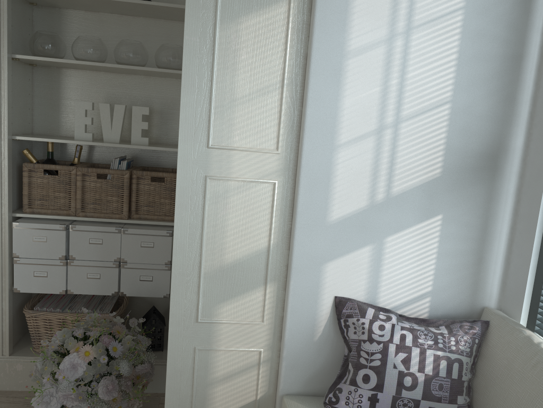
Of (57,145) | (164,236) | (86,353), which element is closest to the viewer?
(86,353)

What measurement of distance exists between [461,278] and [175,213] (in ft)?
3.41

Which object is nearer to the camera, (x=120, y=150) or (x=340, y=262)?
(x=340, y=262)

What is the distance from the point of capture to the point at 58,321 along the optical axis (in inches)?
102

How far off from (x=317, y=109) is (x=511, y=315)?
3.28 feet

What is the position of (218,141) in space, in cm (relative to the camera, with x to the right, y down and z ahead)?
(-18, -21, 155)

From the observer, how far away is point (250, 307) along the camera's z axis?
1661 millimetres

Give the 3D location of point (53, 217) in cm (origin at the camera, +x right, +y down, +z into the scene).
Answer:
(-117, 7, 252)

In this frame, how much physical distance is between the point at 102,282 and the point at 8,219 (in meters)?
0.58

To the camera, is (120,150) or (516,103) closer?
(516,103)

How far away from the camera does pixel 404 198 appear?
1618 mm

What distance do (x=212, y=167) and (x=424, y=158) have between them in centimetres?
72

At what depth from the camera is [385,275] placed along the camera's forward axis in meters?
1.66

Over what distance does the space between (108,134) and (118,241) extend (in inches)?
23.0

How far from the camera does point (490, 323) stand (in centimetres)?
163

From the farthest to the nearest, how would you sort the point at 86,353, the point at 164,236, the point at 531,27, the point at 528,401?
the point at 164,236, the point at 86,353, the point at 531,27, the point at 528,401

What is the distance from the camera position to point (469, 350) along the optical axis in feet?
5.12

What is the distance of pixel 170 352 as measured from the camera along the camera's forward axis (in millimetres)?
1654

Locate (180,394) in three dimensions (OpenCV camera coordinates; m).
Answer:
(-0.33, 0.68, 1.68)

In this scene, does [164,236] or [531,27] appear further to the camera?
[164,236]

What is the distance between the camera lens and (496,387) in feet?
4.84

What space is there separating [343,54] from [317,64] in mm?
91

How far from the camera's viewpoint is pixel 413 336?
1.55 m
